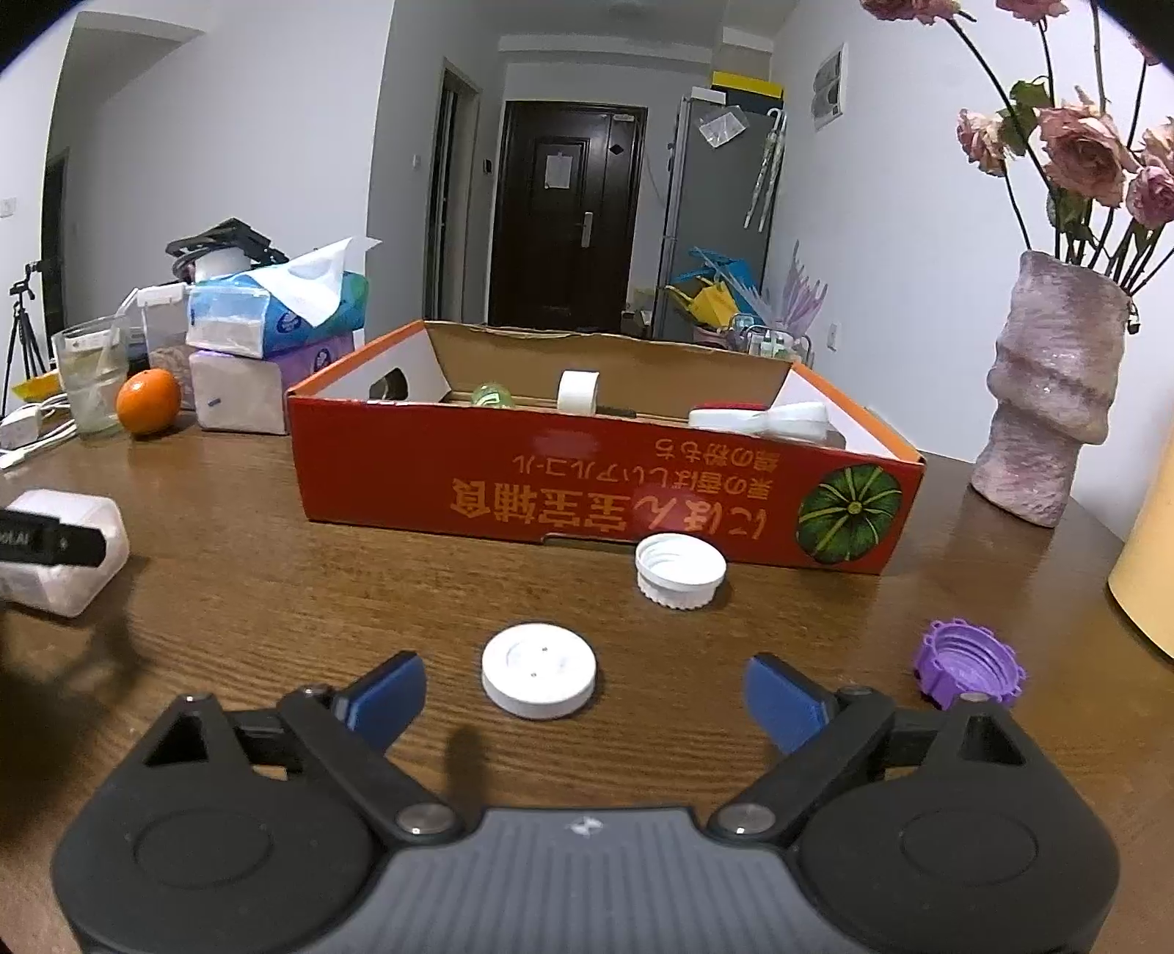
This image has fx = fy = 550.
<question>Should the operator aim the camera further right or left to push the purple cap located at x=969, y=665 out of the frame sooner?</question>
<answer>left</answer>
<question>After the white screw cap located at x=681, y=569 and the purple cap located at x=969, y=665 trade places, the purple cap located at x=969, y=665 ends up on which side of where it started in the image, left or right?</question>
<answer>left</answer>
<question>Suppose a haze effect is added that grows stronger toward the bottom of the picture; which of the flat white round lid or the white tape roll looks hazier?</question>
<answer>the flat white round lid</answer>
